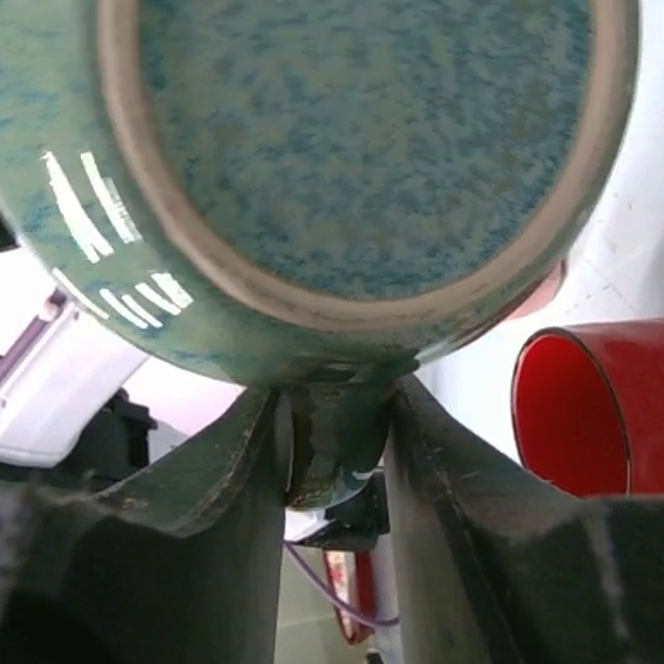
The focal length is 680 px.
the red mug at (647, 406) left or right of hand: right
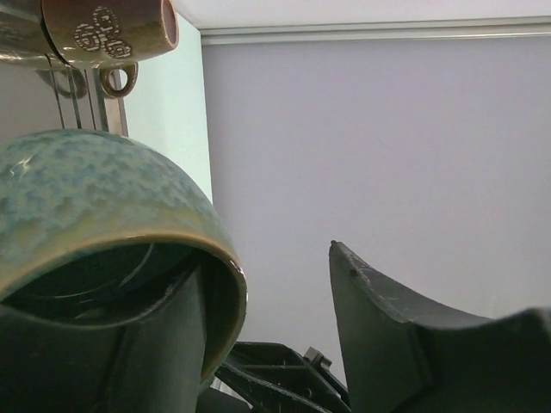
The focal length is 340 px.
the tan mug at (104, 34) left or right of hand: left
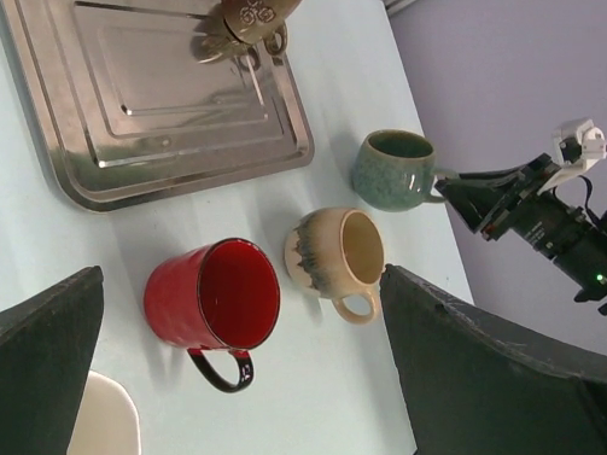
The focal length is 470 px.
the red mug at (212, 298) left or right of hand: left
